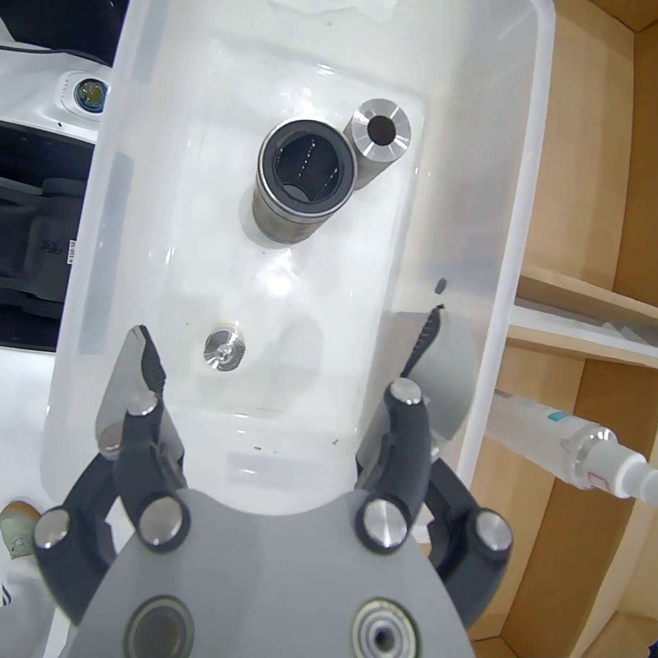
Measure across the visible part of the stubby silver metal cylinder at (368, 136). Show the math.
Real span ≈ 3.5 cm
Opposite edges: (352, 116), (391, 164)
Span in the image = sqrt((391 - 352)^2 + (164 - 116)^2) = 62 px
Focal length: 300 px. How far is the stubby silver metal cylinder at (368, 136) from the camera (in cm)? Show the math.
Distance from the camera = focal length * real span / span in the image = 300 * 3.5 / 62 = 16.9 cm
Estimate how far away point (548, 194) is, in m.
0.243
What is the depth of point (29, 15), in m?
0.356
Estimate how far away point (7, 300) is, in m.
0.512
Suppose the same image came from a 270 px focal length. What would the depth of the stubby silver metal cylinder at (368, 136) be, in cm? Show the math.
Distance from the camera = focal length * real span / span in the image = 270 * 3.5 / 62 = 15.2 cm
